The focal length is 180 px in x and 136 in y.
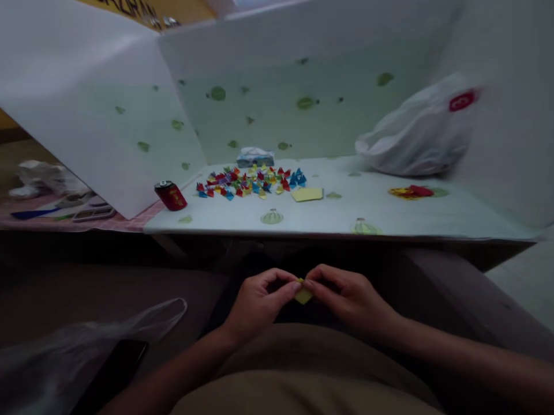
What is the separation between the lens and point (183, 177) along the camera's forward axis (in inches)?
29.69

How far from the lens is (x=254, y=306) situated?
0.714ft

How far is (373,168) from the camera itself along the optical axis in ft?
2.30

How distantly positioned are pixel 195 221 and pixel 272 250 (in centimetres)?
71.7

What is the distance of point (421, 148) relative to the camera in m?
0.60

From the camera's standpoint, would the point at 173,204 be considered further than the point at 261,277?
Yes

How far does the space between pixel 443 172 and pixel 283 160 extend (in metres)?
0.57

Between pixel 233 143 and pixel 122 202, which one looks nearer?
pixel 122 202

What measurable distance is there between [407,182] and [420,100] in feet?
1.03

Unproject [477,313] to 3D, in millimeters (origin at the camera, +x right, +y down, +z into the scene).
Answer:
(296, 212, 306)

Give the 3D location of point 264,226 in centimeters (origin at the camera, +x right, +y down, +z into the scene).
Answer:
(-3.7, 6.7, 46.3)

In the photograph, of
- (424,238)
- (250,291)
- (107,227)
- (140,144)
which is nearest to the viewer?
(250,291)

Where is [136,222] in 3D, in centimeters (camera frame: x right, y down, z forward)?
(-43.9, 6.3, 50.4)

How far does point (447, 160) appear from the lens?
1.911 ft

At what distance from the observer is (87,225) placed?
0.51m

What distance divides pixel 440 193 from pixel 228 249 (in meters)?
1.09

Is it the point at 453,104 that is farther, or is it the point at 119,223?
the point at 453,104

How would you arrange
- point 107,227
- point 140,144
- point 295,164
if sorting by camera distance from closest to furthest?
1. point 107,227
2. point 140,144
3. point 295,164

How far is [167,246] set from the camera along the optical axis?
0.68m

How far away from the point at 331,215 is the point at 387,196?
18.5 cm

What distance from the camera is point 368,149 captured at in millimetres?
659

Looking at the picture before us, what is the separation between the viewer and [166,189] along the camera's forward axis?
50.3 cm

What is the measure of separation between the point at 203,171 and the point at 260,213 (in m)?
0.55
